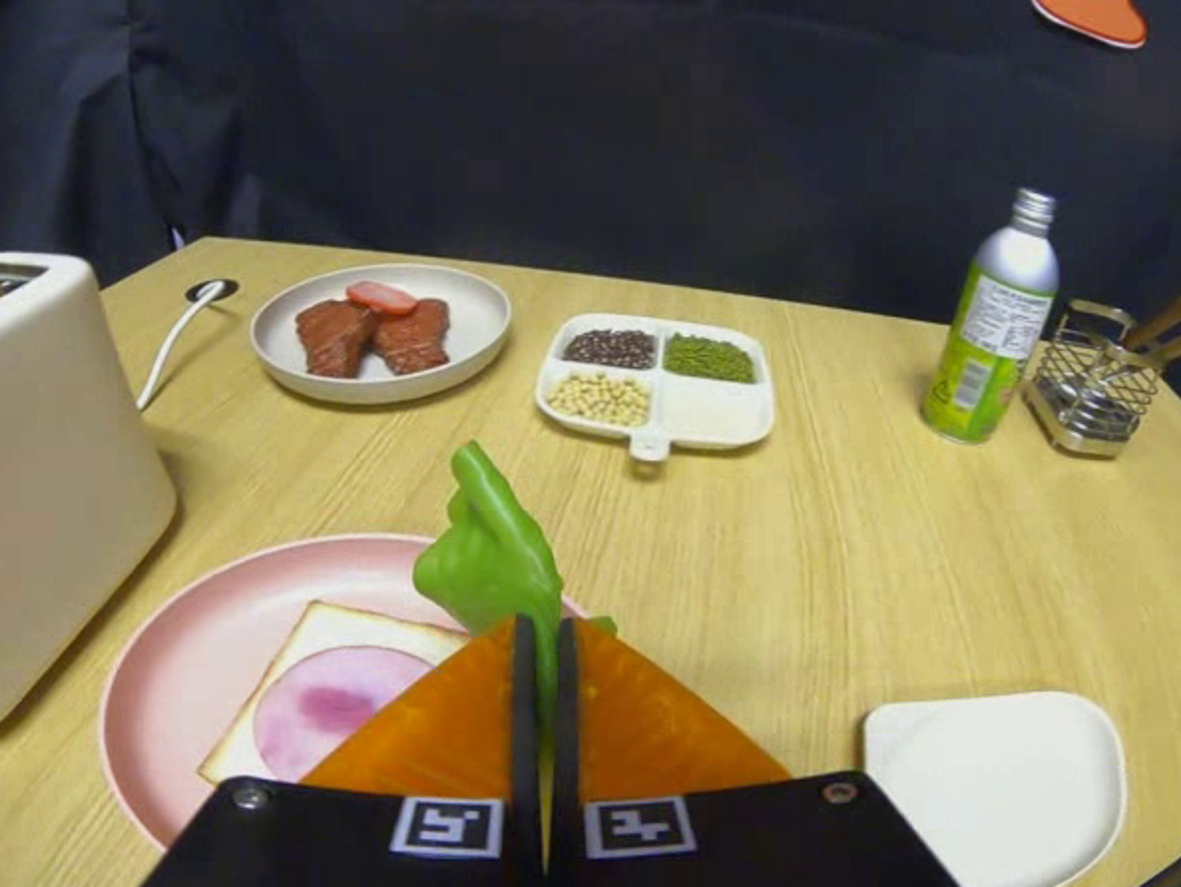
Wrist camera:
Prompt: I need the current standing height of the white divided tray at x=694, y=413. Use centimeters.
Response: It stands 2.2 cm high.

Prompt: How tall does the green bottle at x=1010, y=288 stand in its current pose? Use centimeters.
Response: I'd say 20.5 cm.

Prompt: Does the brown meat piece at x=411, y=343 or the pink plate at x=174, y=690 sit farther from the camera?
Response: The farther one is the brown meat piece.

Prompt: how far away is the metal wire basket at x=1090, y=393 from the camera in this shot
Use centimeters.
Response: Approximately 38.2 cm.

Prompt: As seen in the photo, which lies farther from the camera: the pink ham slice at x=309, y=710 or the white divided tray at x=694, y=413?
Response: The white divided tray is deeper.

